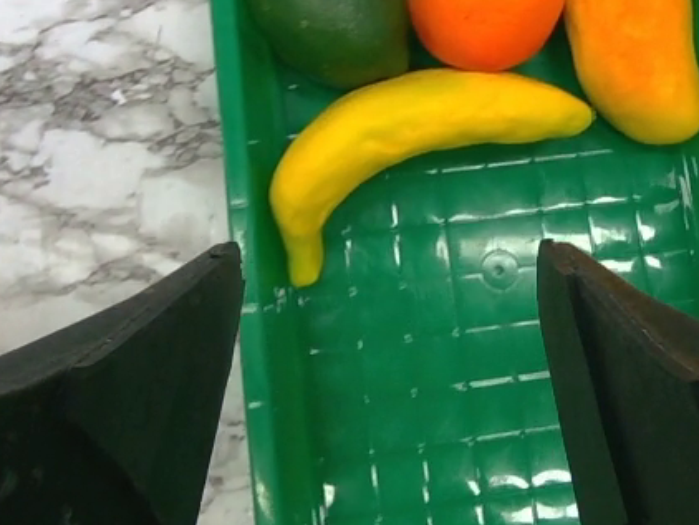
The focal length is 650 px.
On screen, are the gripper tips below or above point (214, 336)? above
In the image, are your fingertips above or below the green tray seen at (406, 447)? above
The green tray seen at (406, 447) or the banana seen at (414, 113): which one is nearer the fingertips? the banana
